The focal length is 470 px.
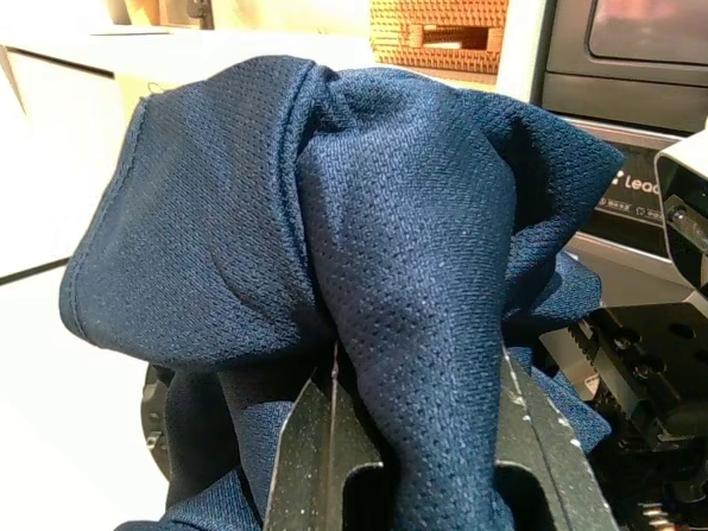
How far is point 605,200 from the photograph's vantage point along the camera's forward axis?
0.362 metres

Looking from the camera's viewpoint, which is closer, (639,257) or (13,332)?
(639,257)

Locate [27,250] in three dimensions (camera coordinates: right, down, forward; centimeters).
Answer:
(-105.6, -5.0, 149.8)

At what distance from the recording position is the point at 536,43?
0.356m

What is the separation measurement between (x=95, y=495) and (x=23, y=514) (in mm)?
114

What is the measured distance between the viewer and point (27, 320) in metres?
1.315

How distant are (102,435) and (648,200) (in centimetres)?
105.7

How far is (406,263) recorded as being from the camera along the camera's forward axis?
7.7 cm

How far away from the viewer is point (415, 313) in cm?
7.5

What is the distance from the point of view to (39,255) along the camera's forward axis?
1532 millimetres

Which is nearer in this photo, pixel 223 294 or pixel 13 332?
pixel 223 294

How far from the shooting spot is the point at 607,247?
0.372m

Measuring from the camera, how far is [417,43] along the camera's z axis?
0.589m

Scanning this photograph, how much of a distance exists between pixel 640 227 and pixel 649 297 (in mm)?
56

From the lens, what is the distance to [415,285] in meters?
0.076

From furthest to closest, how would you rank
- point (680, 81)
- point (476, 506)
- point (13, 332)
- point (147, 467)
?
point (13, 332) → point (147, 467) → point (680, 81) → point (476, 506)

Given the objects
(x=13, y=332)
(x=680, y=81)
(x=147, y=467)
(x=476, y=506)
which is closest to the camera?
(x=476, y=506)

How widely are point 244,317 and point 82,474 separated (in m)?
1.021

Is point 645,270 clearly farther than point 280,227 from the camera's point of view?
Yes

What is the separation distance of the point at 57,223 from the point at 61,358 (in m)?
0.565

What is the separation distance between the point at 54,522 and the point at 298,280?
991 mm

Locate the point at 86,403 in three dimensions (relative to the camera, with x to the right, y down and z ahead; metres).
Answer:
(-0.609, 0.314, 1.044)

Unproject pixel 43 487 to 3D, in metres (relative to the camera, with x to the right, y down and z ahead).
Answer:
(-0.583, 0.418, 0.857)
